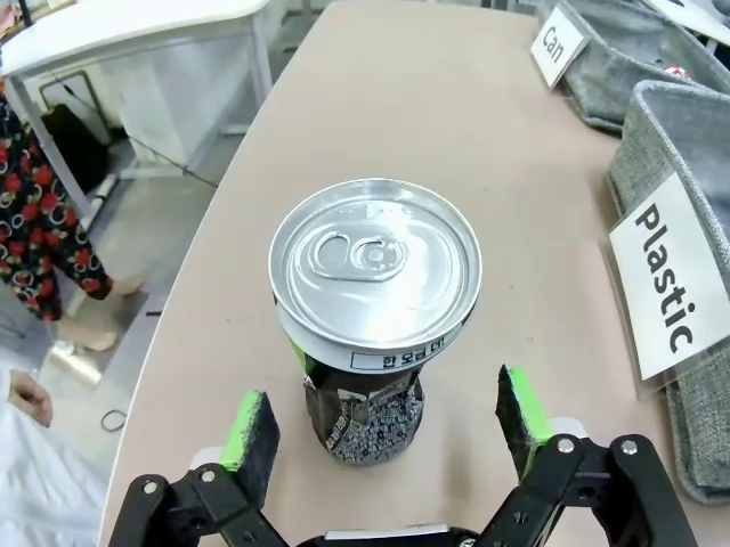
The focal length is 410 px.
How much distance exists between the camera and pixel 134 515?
7.6 cm

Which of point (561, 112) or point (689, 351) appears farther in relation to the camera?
point (561, 112)

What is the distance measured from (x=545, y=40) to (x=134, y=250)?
149.2 centimetres

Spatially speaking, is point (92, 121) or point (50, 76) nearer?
point (50, 76)

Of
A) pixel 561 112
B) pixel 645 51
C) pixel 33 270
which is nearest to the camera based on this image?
pixel 561 112

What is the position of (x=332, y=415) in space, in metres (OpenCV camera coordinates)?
(-0.013, 0.053, 0.155)

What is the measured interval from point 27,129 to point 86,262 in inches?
17.07

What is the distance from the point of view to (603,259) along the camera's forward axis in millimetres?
260

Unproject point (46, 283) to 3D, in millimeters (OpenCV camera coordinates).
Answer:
(-883, 8, 901)

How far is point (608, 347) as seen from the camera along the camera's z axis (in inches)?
8.70

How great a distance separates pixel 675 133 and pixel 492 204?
0.602 feet

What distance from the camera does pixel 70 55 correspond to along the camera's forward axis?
63.7 cm

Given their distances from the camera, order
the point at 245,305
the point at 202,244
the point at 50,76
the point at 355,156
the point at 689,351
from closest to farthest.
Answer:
1. the point at 689,351
2. the point at 245,305
3. the point at 202,244
4. the point at 355,156
5. the point at 50,76

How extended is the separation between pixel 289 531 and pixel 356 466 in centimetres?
4.7

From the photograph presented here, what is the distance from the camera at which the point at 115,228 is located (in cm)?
146.9

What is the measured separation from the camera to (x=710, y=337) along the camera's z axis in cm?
15.7

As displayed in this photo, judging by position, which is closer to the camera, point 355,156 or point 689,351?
point 689,351

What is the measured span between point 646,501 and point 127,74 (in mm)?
1777

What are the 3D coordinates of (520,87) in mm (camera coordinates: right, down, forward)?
(168, -211, 396)

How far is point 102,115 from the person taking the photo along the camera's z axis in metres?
1.66

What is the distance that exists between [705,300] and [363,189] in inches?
7.47

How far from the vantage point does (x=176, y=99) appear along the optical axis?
1.45 meters

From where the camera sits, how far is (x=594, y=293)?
24.3cm
